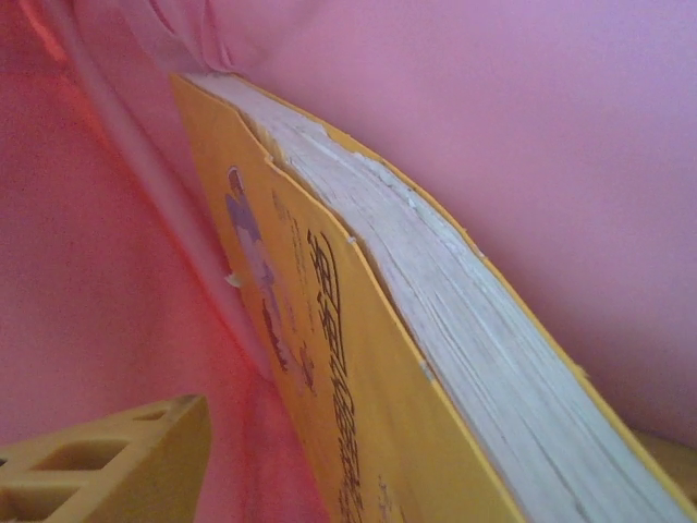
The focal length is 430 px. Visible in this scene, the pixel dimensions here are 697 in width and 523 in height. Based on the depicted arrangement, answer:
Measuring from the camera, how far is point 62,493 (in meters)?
0.06

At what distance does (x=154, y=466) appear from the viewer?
0.07m

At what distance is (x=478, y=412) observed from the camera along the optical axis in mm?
55

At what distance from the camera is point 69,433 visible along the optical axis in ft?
0.24

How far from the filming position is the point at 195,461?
8.7 centimetres

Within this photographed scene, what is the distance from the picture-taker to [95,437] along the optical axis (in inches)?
2.79

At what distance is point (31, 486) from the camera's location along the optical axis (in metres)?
0.06
